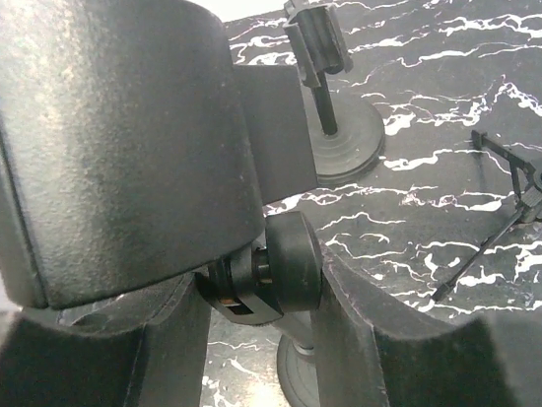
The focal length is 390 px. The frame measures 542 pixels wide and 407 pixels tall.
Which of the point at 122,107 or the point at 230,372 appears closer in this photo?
the point at 122,107

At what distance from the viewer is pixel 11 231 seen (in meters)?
0.07

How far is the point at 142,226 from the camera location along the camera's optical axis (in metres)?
0.08

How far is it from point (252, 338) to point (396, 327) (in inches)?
12.69

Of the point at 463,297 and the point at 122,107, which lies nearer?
the point at 122,107

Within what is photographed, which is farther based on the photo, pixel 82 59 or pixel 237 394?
pixel 237 394

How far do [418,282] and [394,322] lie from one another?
0.998ft

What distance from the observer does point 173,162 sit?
78 mm

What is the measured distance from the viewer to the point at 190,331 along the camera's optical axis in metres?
0.09

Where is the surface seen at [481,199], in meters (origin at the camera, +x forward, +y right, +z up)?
(0.368, 0.200, 0.004)

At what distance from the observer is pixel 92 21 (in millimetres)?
66

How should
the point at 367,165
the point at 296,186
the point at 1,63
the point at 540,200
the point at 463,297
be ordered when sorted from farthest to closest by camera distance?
1. the point at 367,165
2. the point at 463,297
3. the point at 540,200
4. the point at 296,186
5. the point at 1,63

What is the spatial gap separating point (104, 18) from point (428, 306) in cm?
34.4

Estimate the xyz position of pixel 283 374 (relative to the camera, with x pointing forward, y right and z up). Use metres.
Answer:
(0.342, 0.011, -0.151)

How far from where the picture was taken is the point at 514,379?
32 millimetres

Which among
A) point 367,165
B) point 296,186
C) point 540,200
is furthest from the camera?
point 367,165

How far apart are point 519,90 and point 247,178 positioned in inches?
16.80

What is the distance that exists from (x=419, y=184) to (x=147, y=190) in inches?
14.19

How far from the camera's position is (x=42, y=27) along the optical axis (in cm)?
6.4

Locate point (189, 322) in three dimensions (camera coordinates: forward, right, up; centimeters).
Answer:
(9.3, -2.0, -2.9)

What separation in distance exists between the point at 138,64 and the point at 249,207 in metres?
0.04

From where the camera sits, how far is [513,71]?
1.371ft

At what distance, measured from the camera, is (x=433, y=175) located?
1.285ft
